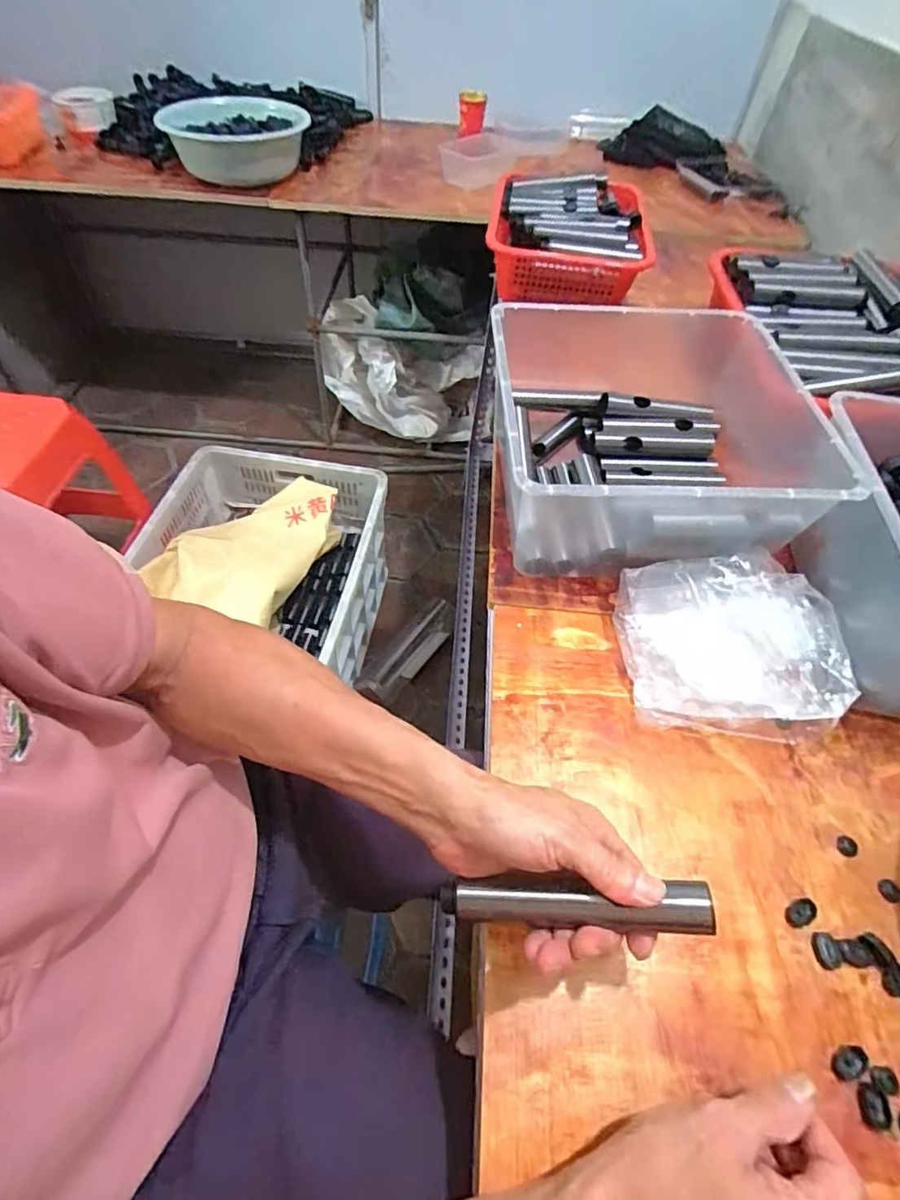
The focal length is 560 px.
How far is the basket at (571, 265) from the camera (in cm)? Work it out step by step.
Opposite edges: (485, 243), (652, 243)
Actual size ~ 28.0 cm
Size in the image = 652 - 485 = 167 px
Distance = focal length * actual size / size in the image = 560 * 28.0 / 167 = 93.9 cm
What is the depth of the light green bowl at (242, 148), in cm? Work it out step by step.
Opposite edges: (154, 123), (311, 123)
Actual size ~ 33.4 cm
Size in the image = 311 - 154 = 157 px
Distance = focal length * actual size / size in the image = 560 * 33.4 / 157 = 119.1 cm
